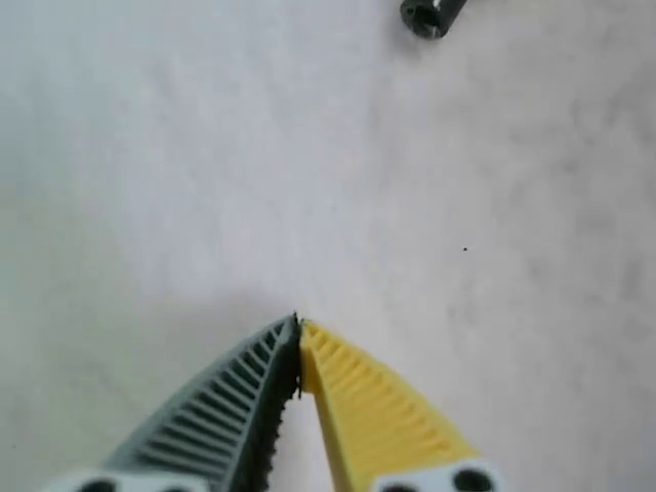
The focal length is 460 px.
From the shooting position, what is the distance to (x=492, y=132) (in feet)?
0.51

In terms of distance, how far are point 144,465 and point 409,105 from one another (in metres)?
0.13

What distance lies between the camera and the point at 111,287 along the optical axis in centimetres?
15.2

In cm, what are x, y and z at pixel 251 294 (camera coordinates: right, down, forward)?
(-2.5, 1.5, 14.9)

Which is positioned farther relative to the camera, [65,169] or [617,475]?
[65,169]

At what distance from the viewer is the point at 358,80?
0.536ft

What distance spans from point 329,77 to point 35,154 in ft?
0.35

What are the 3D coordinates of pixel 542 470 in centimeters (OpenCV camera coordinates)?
(6.1, 6.4, 13.4)

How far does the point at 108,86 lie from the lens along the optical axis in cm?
16.8

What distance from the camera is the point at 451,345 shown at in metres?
0.14

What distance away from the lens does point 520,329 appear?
5.60 inches

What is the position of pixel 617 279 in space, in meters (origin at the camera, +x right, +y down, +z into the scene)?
(0.089, 0.010, 0.144)

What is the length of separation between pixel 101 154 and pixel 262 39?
70mm

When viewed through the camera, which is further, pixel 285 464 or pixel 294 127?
pixel 294 127

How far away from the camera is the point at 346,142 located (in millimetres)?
158

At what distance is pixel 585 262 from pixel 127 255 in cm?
14.7

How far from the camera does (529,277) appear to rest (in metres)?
0.14

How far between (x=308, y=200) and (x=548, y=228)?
3.08 inches

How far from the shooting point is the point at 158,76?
16.8 cm

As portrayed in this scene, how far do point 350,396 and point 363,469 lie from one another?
0.02 meters
